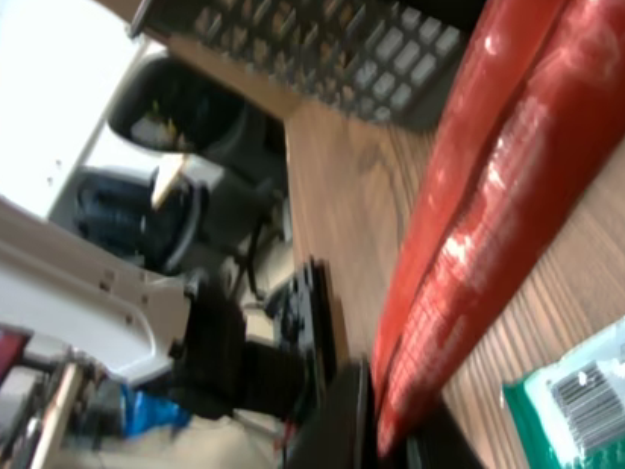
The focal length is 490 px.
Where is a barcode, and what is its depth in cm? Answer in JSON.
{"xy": [583, 393], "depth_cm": 26.0}
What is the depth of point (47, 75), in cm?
229.6
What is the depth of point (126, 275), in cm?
34.7
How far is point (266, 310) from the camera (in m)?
0.550
